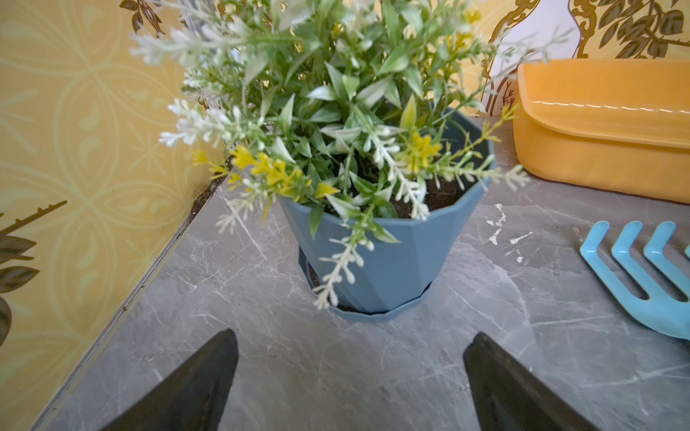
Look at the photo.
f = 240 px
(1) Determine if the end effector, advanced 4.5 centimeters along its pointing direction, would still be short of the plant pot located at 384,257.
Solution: no
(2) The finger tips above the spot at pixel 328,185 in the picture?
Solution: No.
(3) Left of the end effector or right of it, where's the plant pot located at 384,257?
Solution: My answer: right.
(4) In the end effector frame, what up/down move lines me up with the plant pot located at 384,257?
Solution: The plant pot located at 384,257 is 1.5 centimeters up.
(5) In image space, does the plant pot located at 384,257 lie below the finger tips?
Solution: No.
